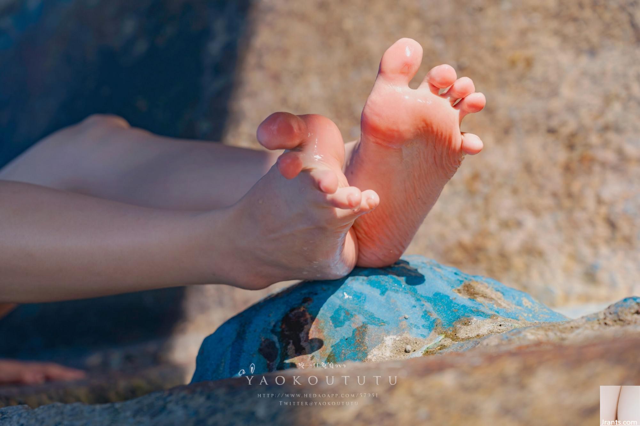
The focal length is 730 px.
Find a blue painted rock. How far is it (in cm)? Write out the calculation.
Location: (366, 320)
Opposite edges: (202, 345), (560, 314)
Size in pixels = sqrt((560 - 202)**2 + (345 - 314)**2) = 359 px
True size ~ 37.0 cm
Distance = focal length * true size / size in pixels = 730 * 37.0 / 359 = 75.2 cm
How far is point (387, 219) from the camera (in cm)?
75.4
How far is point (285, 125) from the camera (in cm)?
62.7
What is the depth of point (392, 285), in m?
0.777
